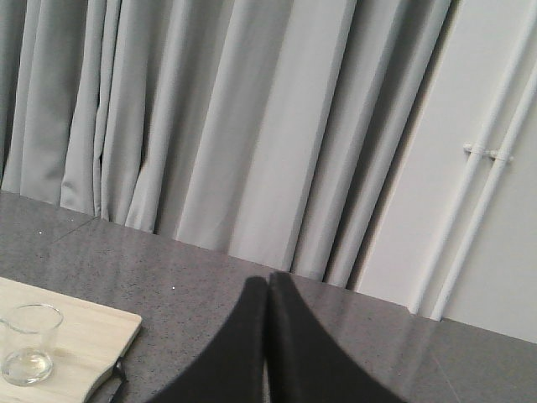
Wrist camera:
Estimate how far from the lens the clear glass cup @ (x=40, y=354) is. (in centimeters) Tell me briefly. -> Around 42.9 centimetres.
